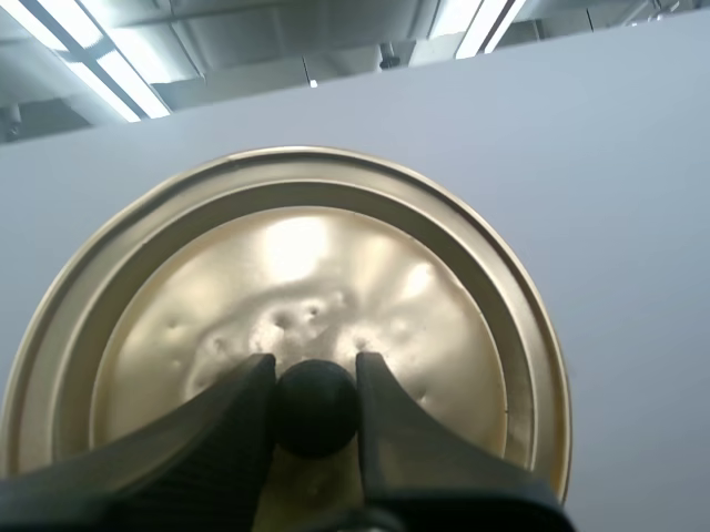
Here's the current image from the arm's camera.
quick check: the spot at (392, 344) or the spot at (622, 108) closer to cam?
spot at (392, 344)

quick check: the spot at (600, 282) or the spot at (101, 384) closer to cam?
spot at (101, 384)

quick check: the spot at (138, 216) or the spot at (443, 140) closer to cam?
spot at (138, 216)

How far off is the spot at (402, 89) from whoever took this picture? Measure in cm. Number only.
37.8

